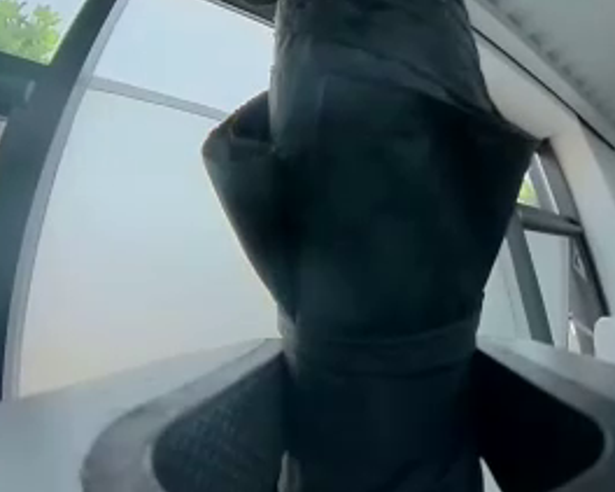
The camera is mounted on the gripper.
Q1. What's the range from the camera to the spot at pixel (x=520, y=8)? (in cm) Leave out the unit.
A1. 134.5

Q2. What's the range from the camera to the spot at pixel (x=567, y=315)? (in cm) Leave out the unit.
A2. 162.5

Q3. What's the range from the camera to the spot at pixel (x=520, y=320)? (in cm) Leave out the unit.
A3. 131.6

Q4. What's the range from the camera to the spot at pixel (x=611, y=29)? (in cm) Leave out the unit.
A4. 136.1

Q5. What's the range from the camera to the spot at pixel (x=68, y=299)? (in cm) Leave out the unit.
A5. 68.7

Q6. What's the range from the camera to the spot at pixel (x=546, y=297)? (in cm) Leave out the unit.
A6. 154.1

